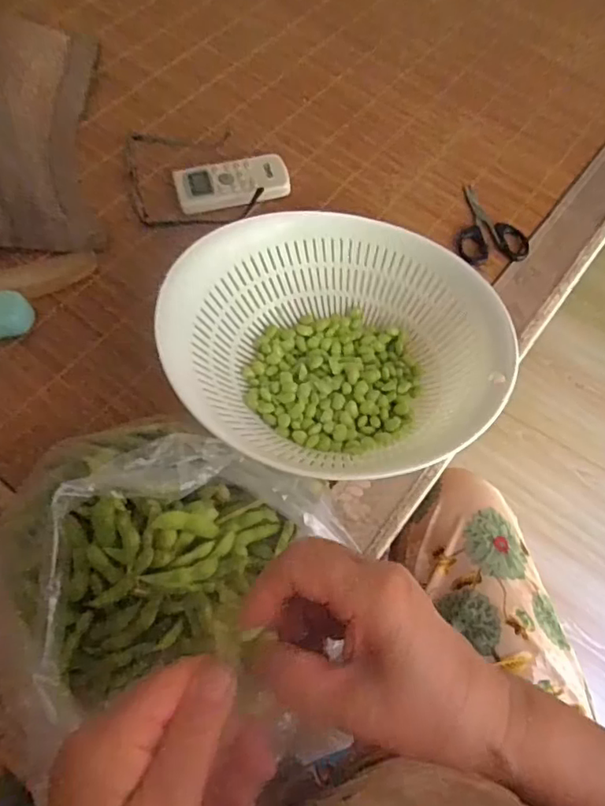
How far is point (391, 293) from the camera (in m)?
0.45
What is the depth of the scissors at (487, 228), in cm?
64.2
